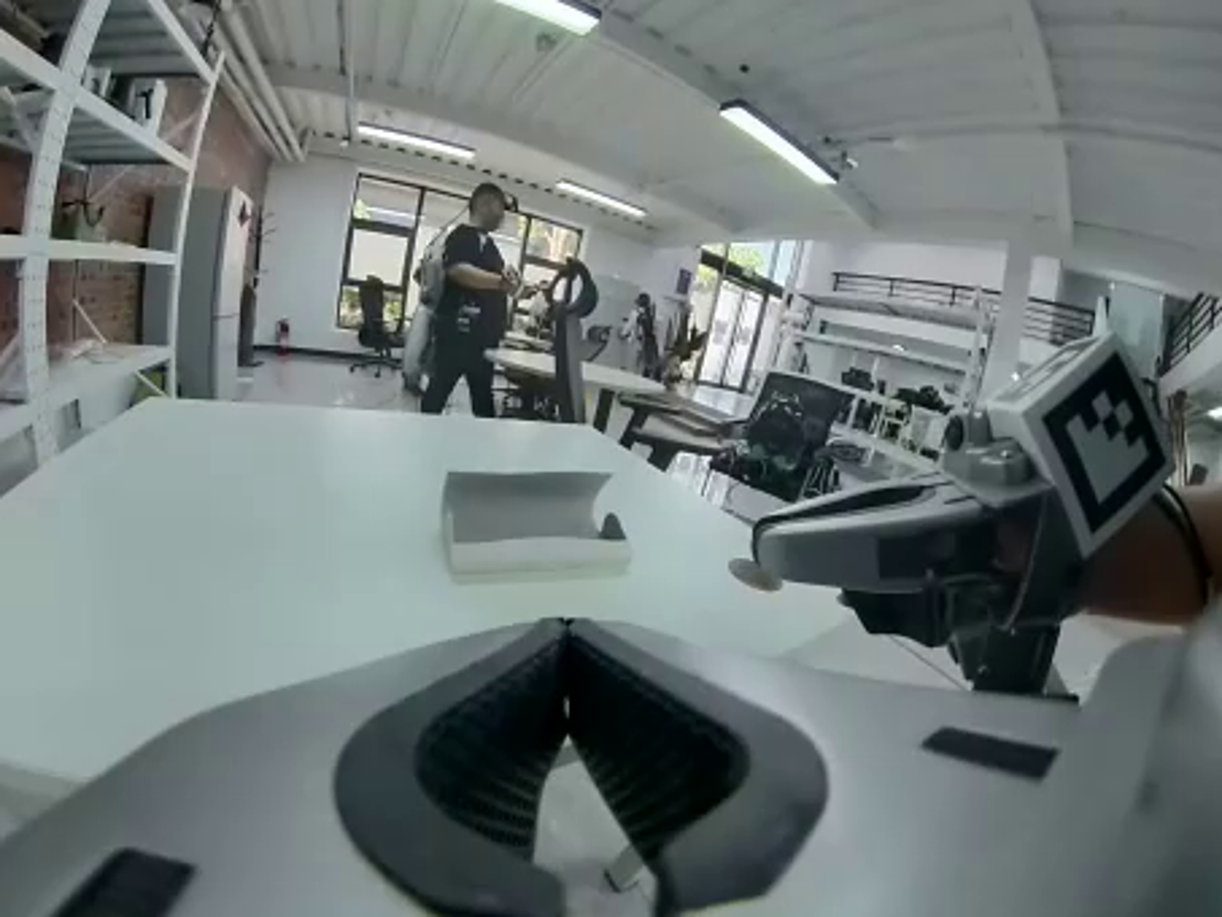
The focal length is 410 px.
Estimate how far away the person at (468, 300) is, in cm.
226.4
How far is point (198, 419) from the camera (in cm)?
45.8
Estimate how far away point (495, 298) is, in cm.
219.5
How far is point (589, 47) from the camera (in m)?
2.17
